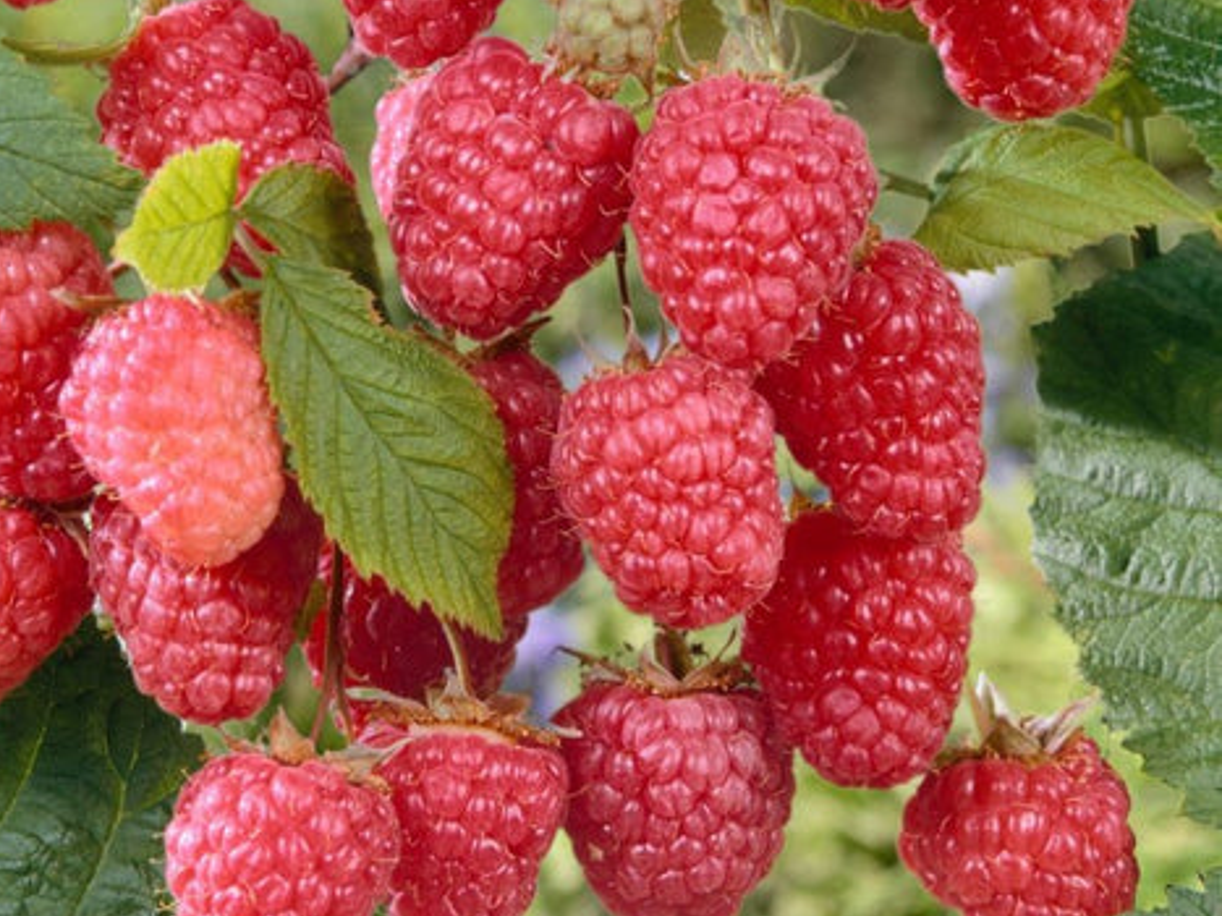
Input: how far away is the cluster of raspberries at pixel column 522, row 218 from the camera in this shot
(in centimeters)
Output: approx. 29.2cm
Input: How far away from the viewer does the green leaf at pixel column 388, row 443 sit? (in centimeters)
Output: approx. 29.6cm
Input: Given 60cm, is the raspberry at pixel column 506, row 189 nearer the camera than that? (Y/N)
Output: Y
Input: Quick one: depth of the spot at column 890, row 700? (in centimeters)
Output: approx. 31.5cm
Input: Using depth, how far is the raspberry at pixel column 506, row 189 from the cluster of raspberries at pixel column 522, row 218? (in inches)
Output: approx. 0.1in
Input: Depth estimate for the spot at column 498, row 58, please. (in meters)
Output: approx. 0.300m
